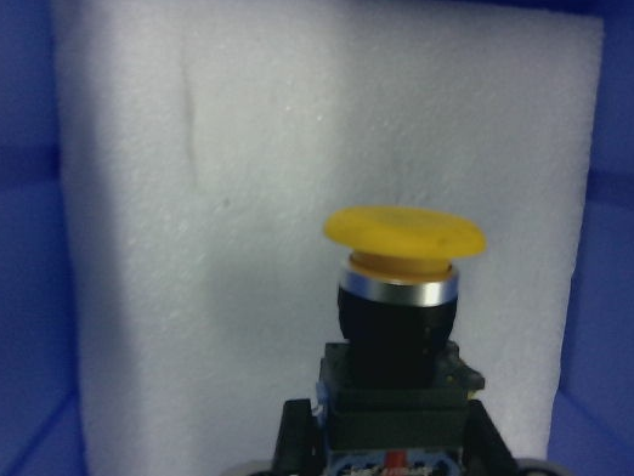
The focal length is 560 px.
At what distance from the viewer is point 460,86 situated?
182 millimetres

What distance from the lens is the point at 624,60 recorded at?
0.172 meters

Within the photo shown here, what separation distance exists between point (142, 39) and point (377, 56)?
7.2cm

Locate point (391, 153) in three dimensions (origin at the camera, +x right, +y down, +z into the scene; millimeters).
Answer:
(25, -28, 184)

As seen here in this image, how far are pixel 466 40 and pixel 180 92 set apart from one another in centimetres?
9.3

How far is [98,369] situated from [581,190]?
0.173 meters

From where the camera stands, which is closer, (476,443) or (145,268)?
(476,443)

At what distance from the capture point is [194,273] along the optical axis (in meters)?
0.184

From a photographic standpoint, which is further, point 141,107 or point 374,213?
point 141,107

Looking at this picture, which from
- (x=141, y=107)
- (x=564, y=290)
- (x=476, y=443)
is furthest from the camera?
(x=564, y=290)

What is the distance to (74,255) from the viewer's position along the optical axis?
0.594 ft

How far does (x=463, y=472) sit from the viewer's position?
0.463 feet

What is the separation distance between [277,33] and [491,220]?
0.093 metres

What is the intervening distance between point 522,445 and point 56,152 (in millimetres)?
188

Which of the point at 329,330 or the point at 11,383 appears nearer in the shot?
the point at 11,383

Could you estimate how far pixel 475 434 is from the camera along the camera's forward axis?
13.5 centimetres

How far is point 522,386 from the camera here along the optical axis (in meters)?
0.201

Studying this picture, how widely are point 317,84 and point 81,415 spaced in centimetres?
13.3

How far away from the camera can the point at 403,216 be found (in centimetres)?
13.4

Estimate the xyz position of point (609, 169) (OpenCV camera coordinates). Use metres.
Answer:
(0.095, -0.022, 0.179)

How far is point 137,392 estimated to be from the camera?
0.620 ft

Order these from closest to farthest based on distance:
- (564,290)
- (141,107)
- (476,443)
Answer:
(476,443)
(141,107)
(564,290)

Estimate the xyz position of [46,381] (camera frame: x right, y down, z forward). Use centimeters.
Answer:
(-7.8, 4.2, 16.7)
